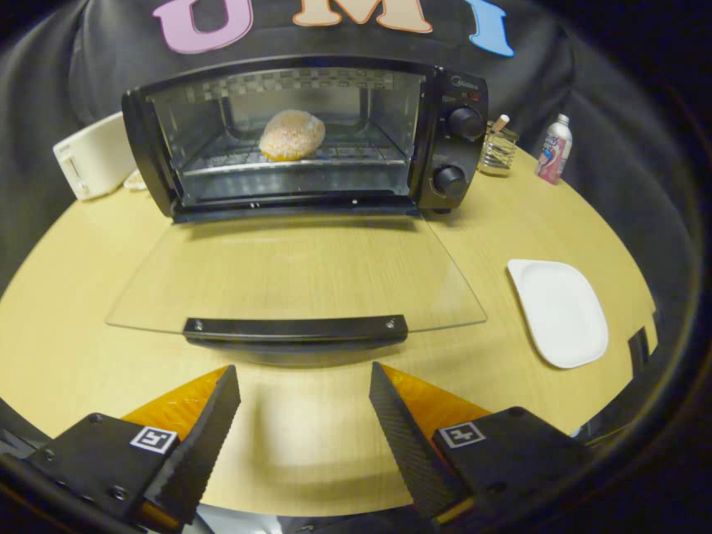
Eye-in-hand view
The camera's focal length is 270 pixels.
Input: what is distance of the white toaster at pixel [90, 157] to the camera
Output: 25.6 centimetres
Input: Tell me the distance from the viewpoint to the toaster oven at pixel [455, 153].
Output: 23.3 centimetres
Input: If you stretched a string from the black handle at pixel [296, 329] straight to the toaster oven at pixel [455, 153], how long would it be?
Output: 23.1 centimetres
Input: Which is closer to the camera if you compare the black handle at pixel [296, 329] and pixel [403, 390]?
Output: pixel [403, 390]
